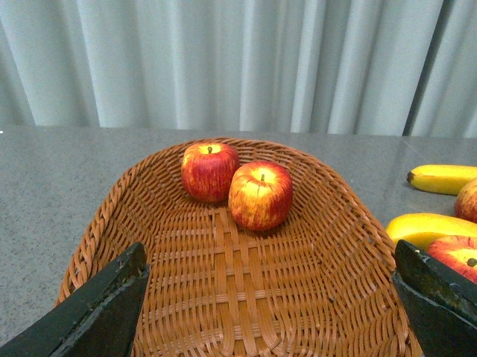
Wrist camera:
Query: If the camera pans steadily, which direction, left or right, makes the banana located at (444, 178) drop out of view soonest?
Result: left
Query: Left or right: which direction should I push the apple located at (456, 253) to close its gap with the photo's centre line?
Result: left
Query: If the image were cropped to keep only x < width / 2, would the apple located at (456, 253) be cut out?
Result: yes
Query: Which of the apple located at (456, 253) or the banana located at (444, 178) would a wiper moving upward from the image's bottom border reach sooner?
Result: the apple
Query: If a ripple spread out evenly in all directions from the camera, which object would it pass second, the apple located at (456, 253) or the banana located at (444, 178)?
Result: the banana
